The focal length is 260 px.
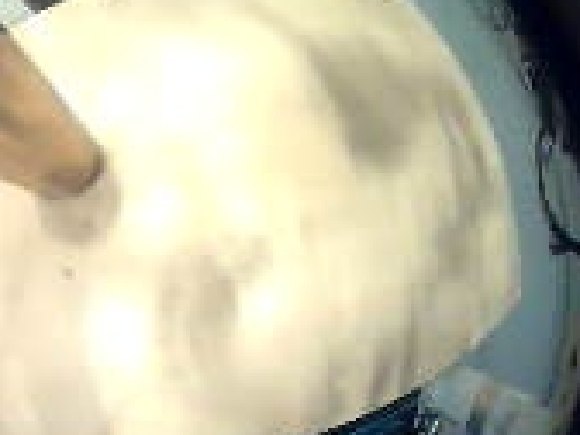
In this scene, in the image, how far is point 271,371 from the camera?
299 millimetres

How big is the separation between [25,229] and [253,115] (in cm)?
32.7

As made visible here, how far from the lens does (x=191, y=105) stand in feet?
1.019

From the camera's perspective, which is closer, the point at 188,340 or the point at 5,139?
the point at 5,139

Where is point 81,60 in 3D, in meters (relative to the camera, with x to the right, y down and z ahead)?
(-0.246, -0.248, 0.267)

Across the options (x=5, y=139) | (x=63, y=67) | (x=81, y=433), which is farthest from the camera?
(x=63, y=67)

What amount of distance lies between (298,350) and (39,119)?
358mm

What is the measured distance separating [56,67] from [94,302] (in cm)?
34.9

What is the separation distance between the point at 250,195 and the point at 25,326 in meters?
0.332

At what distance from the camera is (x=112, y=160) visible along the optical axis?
260 mm

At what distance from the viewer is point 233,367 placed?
28.0cm

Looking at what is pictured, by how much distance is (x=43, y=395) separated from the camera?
0.170 m

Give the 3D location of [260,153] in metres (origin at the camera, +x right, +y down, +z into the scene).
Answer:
(-0.031, -0.076, 0.332)

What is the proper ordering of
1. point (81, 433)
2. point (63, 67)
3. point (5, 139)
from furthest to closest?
point (63, 67) → point (81, 433) → point (5, 139)

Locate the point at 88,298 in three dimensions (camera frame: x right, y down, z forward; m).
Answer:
(-0.219, 0.091, 0.221)

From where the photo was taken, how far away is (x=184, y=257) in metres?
0.276

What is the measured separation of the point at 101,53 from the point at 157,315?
1.224 ft

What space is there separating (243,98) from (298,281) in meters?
0.234

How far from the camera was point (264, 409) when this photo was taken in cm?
29.0

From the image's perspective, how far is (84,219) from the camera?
235 millimetres

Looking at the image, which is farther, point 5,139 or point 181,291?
point 181,291

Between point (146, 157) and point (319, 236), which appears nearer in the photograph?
point (146, 157)

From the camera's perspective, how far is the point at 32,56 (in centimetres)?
23.8
